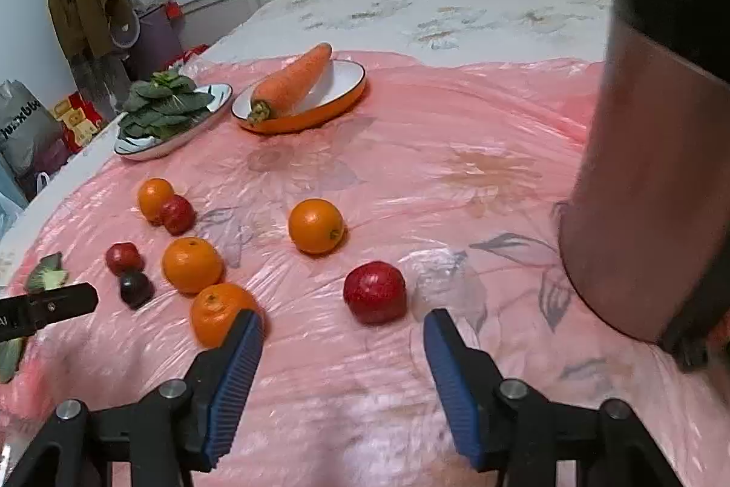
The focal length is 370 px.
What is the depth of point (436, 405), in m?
0.157
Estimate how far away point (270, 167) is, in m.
0.341
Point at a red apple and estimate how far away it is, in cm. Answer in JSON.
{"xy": [375, 289], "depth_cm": 19.2}
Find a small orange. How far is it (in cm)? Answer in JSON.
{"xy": [318, 229], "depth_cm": 24.2}
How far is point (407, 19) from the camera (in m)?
0.635
